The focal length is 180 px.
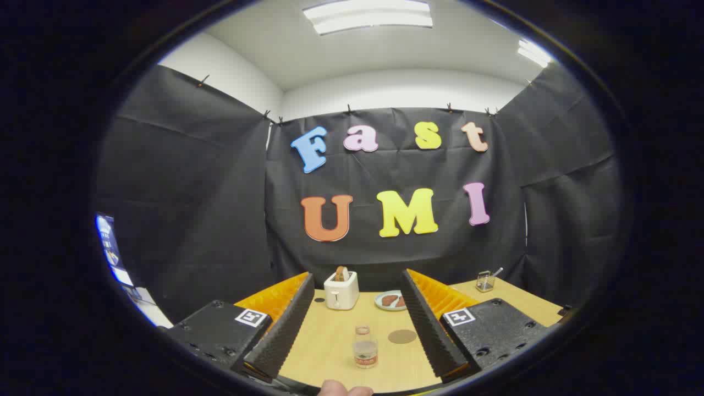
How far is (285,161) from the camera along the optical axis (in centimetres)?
114.4

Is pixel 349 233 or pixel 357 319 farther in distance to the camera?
pixel 349 233

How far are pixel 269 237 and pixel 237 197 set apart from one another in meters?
0.367

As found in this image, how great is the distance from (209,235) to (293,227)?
1.769ft

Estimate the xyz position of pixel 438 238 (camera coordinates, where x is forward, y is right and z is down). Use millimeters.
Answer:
(939, 474, 257)

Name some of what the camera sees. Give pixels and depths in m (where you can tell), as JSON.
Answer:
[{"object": "pale wooden counter", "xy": [325, 352]}, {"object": "round brown coaster", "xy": [402, 335]}, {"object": "pale round plate", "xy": [384, 302], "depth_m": 0.716}, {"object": "white toaster", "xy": [340, 290], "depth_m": 0.673}, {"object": "clear glass cup", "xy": [484, 281]}, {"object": "small clear plastic bottle", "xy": [365, 346]}]

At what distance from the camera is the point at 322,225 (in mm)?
1036

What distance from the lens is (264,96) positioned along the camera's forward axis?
1561 millimetres

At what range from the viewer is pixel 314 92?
69.33 inches

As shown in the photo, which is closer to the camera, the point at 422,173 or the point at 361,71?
the point at 422,173

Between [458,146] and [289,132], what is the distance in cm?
126.3

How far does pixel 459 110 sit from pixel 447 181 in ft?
2.544

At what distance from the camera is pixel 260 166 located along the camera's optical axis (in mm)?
1062

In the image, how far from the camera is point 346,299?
26.29 inches

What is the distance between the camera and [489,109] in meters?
1.035

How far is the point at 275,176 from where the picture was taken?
109.6 centimetres

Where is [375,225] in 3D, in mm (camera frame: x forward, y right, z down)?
(1010, 108, 163)

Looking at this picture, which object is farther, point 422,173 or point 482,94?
point 482,94
